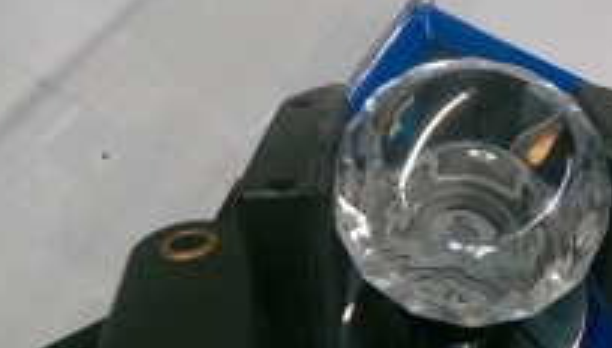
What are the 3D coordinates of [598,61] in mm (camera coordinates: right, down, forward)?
(84, -33, 176)

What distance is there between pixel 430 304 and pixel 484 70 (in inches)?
1.42

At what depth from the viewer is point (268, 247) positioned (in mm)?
84

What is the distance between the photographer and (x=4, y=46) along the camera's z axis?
195 mm

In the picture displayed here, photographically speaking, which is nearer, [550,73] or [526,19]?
[550,73]

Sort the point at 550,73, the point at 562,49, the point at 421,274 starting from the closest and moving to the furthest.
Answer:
the point at 421,274 → the point at 550,73 → the point at 562,49

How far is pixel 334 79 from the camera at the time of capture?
0.181m

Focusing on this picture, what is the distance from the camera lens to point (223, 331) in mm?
66

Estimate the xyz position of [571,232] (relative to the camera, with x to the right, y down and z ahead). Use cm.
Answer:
(3.7, 0.8, 8.7)

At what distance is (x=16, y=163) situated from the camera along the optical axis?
17.7cm

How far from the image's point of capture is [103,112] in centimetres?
18.2

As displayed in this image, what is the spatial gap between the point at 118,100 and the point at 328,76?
0.055 metres

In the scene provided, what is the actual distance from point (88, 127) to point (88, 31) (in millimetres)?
32

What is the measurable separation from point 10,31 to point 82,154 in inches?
1.89

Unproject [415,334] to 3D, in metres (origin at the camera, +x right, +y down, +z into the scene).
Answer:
(0.019, 0.028, 0.110)

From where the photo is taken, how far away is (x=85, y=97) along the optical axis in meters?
0.185

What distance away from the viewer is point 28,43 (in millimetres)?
195

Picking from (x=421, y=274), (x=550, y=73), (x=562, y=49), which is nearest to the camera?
(x=421, y=274)

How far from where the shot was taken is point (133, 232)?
0.165 meters

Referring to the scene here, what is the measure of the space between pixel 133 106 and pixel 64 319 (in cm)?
5.7

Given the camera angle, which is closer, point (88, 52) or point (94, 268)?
point (94, 268)

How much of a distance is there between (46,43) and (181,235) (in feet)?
0.430
